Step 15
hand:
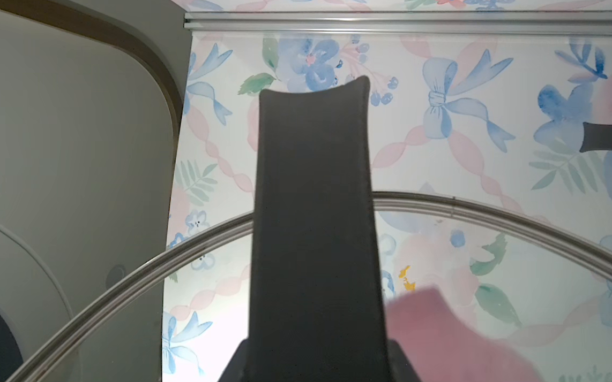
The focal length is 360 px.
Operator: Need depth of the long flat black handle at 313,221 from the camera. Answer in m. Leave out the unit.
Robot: 0.10
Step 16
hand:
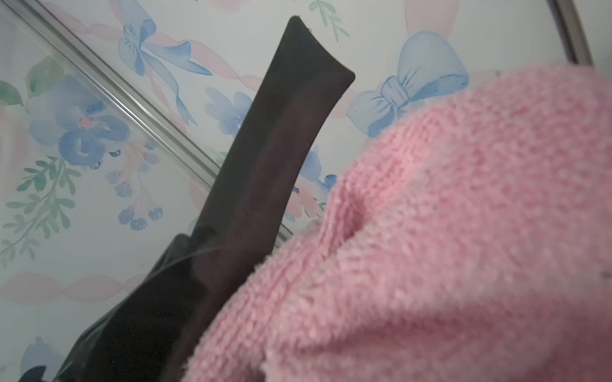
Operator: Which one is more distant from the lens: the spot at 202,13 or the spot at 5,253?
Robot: spot at 5,253
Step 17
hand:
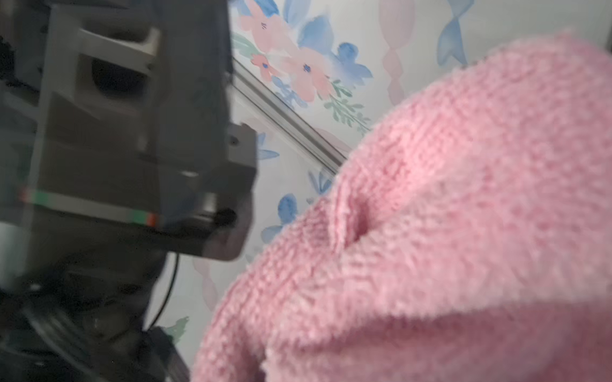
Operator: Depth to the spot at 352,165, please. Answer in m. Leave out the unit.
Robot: 0.08
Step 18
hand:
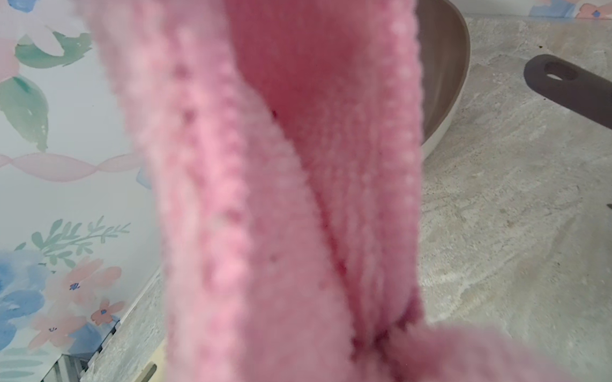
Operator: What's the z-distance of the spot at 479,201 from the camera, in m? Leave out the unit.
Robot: 0.37
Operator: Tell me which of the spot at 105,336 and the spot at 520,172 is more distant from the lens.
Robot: spot at 105,336
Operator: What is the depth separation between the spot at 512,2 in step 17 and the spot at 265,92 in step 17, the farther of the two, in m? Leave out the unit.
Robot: 0.35
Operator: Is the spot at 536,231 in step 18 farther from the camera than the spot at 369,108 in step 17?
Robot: No
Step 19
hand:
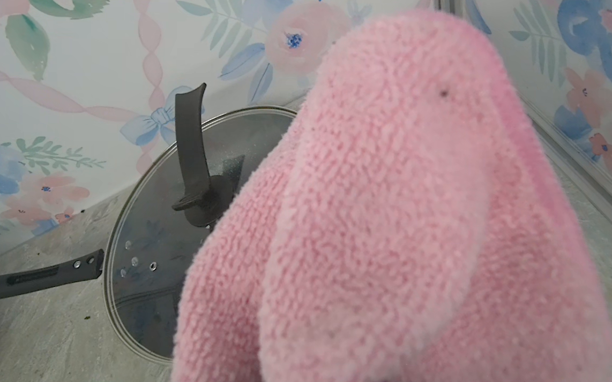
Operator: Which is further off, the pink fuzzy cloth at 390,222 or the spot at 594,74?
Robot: spot at 594,74
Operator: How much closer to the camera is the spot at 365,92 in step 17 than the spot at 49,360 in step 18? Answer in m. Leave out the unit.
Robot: 0.10
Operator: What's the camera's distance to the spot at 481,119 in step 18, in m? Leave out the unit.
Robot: 0.41
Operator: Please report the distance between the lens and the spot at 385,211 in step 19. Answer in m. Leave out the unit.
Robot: 0.07
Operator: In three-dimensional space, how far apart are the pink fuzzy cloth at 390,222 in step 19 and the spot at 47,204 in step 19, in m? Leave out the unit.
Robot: 0.77
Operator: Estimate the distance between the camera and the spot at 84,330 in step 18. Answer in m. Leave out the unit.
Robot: 0.62
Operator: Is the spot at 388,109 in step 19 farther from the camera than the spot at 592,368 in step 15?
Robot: No
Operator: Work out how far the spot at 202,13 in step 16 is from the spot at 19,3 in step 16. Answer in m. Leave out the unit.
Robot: 0.41
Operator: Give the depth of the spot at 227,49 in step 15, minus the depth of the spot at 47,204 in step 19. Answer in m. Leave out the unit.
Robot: 0.13
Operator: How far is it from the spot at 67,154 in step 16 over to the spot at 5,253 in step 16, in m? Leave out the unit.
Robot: 0.15
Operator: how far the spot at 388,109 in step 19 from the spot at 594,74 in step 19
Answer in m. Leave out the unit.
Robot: 0.43
